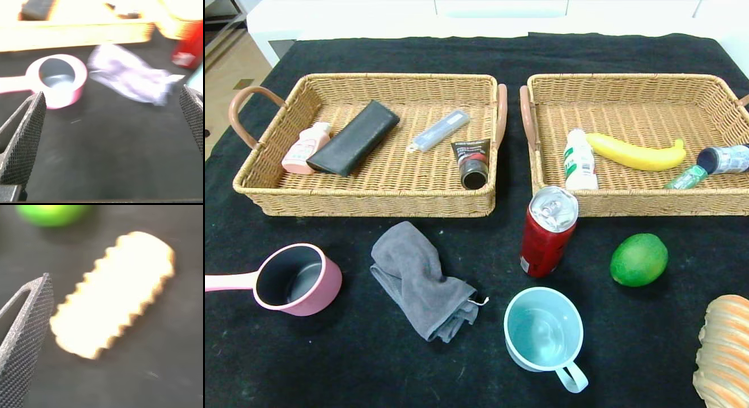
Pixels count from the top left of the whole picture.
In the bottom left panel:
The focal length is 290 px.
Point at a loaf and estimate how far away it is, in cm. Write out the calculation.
Location: (113, 294)
Opposite edges: (62, 349), (161, 241)
Size in pixels = √((161 - 62)² + (349 - 241)²) = 147 px
True size ≈ 15.4 cm
Distance from the camera = focal length × true size / size in pixels = 290 × 15.4 / 147 = 30.4 cm
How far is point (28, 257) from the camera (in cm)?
35.5
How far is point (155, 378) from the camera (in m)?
0.28
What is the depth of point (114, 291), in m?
0.29
